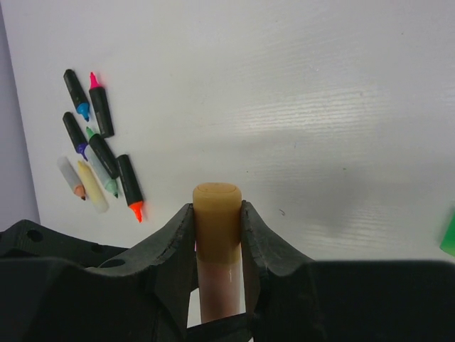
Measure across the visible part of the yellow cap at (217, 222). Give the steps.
Actual span ≈ 4.0 cm
Edges: (217, 183), (217, 263)
Span in the image = 263 − 183 = 80 px
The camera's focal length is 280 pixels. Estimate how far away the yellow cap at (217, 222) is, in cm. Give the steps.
Distance = focal length × actual span ÷ span in the image = 280 × 4.0 ÷ 80 = 14.0 cm
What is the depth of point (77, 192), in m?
0.494
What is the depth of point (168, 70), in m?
0.330
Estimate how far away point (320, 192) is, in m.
0.242
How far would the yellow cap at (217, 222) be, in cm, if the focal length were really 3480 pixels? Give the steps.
Distance = focal length × actual span ÷ span in the image = 3480 × 4.0 ÷ 80 = 174.0 cm
